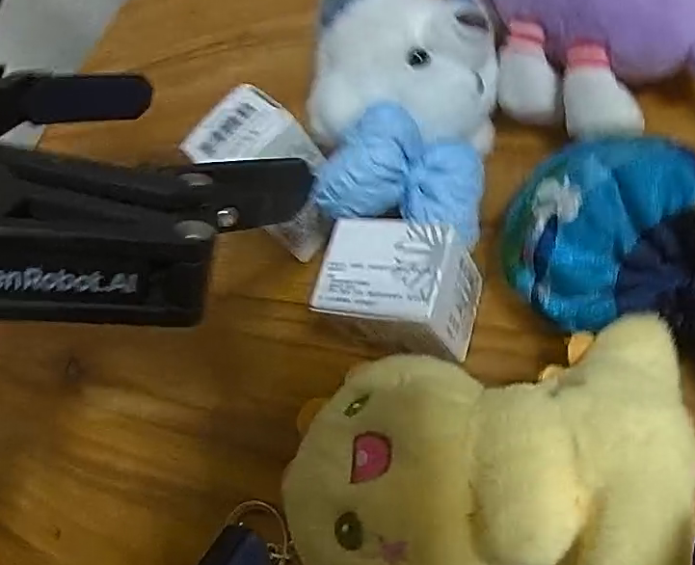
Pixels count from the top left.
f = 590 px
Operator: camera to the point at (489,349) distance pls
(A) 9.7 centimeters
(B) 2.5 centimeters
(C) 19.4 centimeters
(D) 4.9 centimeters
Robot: C
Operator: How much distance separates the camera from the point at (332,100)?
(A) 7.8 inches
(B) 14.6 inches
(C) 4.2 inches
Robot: A
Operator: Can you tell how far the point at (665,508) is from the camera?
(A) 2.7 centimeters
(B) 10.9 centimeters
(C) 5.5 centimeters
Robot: B
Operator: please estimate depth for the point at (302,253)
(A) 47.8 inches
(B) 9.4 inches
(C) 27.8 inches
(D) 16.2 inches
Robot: B
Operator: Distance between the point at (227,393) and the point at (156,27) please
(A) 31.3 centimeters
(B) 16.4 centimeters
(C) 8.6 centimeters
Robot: A
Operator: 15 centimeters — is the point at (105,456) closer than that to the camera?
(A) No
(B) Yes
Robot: A
